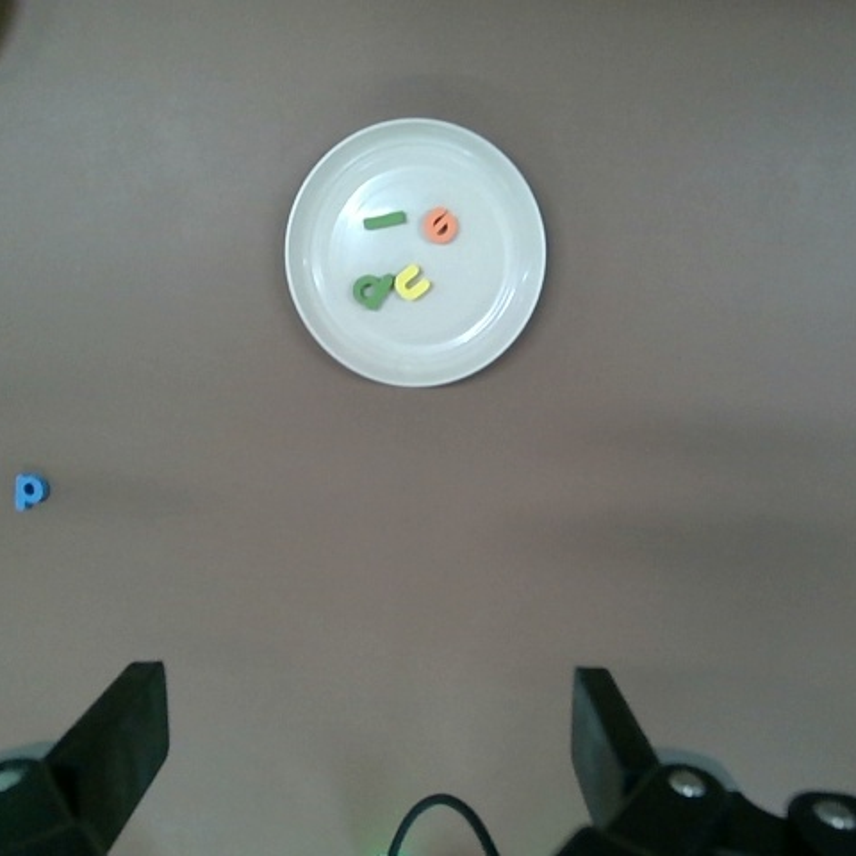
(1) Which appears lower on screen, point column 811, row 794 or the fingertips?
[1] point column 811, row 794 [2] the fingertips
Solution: [1]
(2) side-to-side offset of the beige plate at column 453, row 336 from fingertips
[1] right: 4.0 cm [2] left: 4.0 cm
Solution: [1]
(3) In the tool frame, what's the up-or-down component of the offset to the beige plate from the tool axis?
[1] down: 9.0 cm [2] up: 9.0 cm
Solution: [2]
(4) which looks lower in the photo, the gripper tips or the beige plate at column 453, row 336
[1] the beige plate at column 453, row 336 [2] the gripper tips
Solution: [2]
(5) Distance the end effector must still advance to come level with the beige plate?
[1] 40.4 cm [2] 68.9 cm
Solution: [1]
